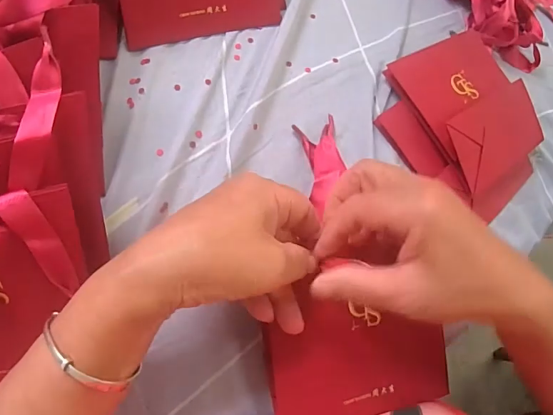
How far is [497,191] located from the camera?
0.378 metres

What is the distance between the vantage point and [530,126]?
399 mm

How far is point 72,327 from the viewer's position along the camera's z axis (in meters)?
0.195

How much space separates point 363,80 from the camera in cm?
38.0

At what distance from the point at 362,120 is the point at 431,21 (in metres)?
0.176

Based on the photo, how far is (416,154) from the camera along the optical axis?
1.199 ft

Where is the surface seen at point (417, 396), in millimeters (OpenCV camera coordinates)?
(109, 141, 298)

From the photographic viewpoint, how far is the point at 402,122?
1.218 feet

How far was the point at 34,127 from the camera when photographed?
213mm

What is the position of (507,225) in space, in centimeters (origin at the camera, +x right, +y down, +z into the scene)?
(22.6, 1.5, 38.6)

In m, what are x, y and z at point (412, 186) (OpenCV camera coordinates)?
(0.076, -0.012, 0.236)

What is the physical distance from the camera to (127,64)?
330mm

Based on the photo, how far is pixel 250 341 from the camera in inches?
11.85

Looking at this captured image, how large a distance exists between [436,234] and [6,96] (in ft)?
0.836
